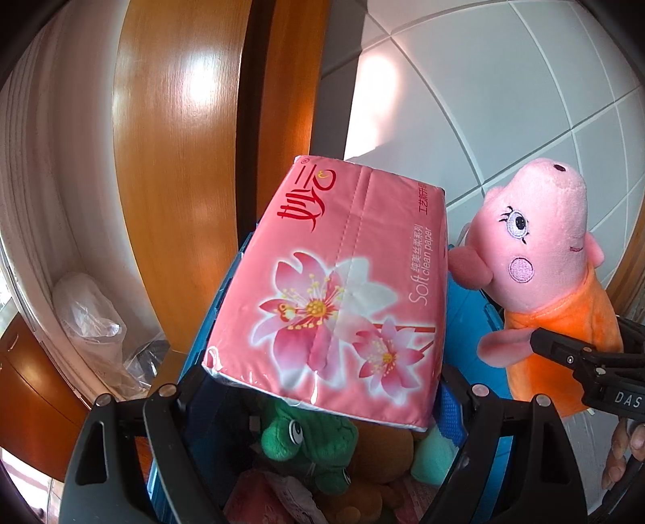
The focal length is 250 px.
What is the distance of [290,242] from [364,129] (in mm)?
477

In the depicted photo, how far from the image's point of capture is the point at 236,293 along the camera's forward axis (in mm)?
90

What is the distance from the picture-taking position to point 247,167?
409 millimetres

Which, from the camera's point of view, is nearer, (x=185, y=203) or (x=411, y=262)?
(x=411, y=262)

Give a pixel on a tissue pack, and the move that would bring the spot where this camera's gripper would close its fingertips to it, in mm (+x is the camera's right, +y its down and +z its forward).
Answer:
(339, 282), offset (7, -31, -41)

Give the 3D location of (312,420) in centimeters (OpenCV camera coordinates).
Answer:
(-0.8, 13.5, 19.8)

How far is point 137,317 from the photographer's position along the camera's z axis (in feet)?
2.834

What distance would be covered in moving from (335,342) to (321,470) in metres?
0.212

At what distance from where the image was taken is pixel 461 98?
1.257 feet

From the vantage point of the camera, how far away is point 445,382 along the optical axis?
0.253ft

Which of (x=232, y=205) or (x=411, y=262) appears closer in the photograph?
(x=411, y=262)

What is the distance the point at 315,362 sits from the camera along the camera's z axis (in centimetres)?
7.7

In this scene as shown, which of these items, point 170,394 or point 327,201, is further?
point 327,201

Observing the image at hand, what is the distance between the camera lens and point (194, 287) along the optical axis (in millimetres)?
532

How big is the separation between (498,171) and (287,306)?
0.659 metres

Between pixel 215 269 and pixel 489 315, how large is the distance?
52.8 centimetres

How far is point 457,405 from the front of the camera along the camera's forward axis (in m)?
0.064

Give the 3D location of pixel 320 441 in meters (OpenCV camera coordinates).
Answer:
(-0.001, 0.155, 0.190)
